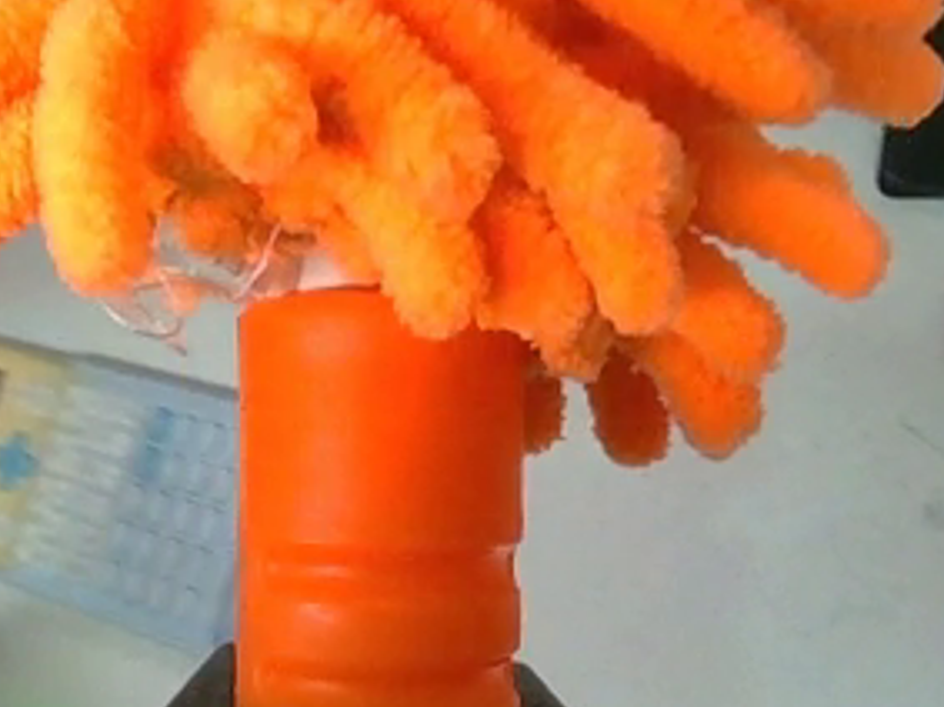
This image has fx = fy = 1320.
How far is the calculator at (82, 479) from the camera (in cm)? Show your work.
True size: about 8.3 cm
Edges: (50, 598), (115, 360)
Size in the image = sqrt((115 - 50)^2 + (598 - 360)^2) = 247 px
Depth = focal length * true size / size in the image = 1320 * 8.3 / 247 = 44.4 cm
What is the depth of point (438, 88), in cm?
9.1
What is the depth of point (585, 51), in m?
0.104
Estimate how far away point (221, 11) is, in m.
0.094
